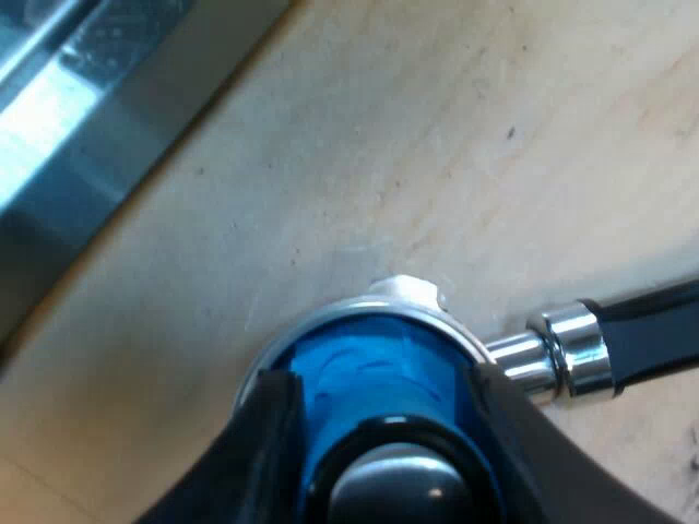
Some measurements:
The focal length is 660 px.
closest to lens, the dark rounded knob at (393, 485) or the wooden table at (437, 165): dark rounded knob
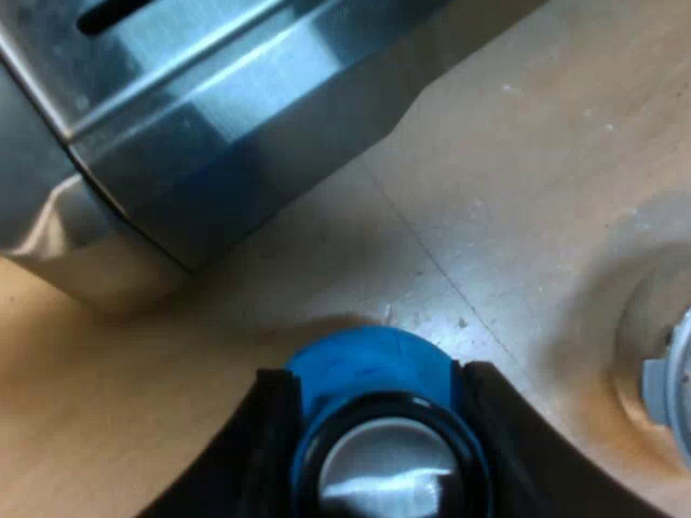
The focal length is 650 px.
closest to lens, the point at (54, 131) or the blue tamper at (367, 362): point at (54, 131)
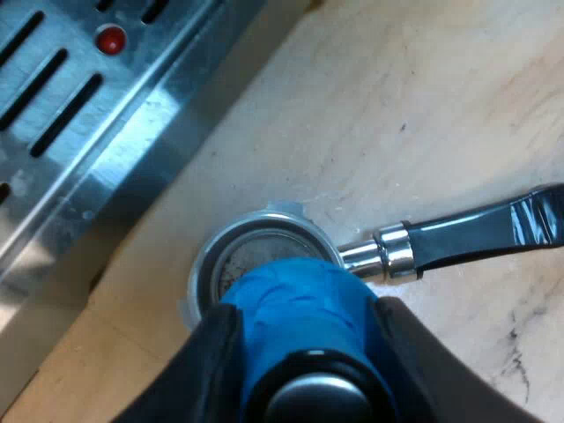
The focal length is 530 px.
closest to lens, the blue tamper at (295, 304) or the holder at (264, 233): blue tamper
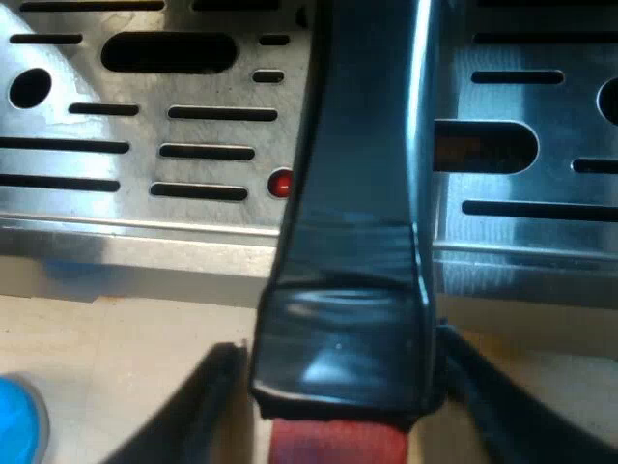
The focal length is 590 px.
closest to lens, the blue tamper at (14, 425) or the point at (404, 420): point at (404, 420)
